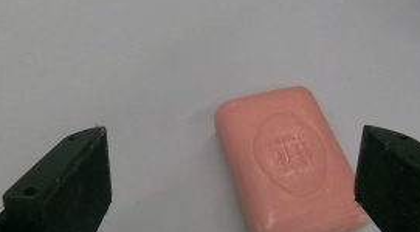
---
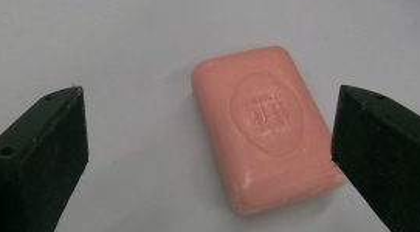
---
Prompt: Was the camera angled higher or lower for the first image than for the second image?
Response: higher

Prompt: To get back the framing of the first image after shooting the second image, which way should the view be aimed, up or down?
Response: up

